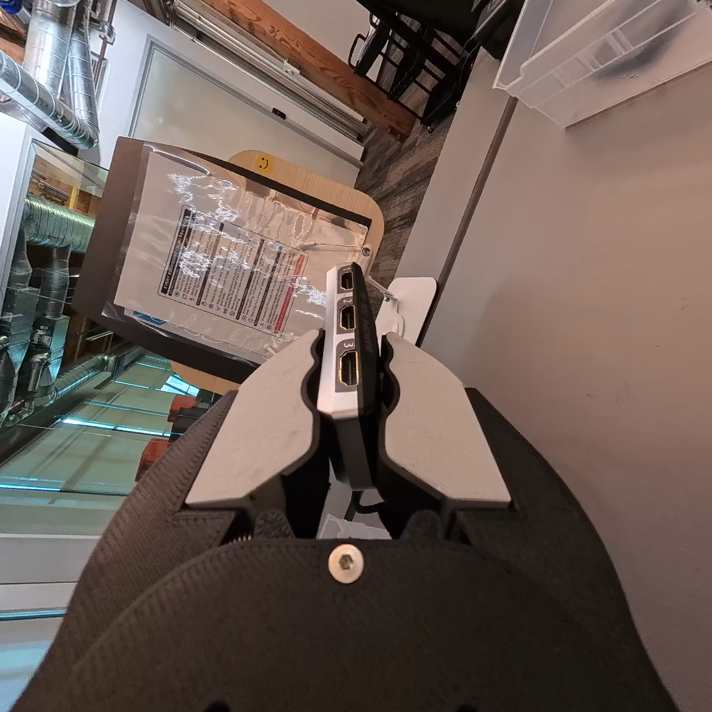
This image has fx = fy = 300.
The camera sees the spot at (379, 325) at a depth of 23.5 in.
Depth-wise, the spot at (639, 425) exceeds the spot at (142, 503) by 6.0 in.
Measured from the camera, the closer of the spot at (695, 177) and the spot at (73, 109) is the spot at (695, 177).
The depth of the spot at (349, 149) is 148.4 in.
From the viewpoint of this photo, the spot at (463, 359) is 15.1 in away.
The actual distance between the spot at (349, 149) and the spot at (73, 109) is close to 104.7 in.
Between the spot at (379, 325) and the spot at (639, 425), the distance is 16.8 in.
